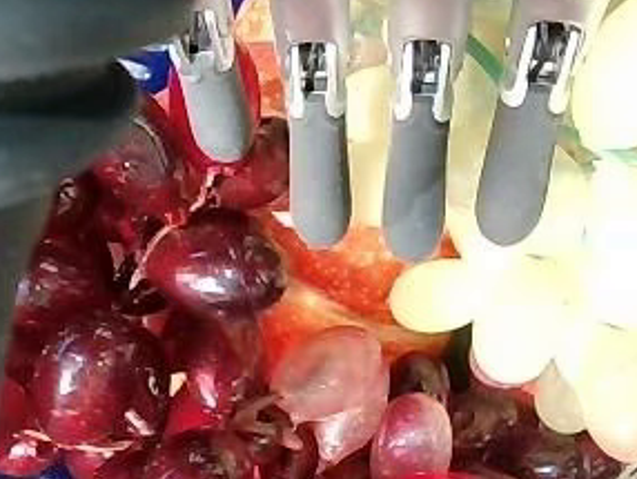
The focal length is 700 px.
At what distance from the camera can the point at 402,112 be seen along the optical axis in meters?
0.140

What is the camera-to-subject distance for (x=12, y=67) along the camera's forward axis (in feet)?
0.162

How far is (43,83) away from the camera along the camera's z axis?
0.176 feet

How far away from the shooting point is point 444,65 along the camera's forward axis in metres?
0.135

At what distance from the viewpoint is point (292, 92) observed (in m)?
0.132

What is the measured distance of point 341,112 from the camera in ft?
0.462
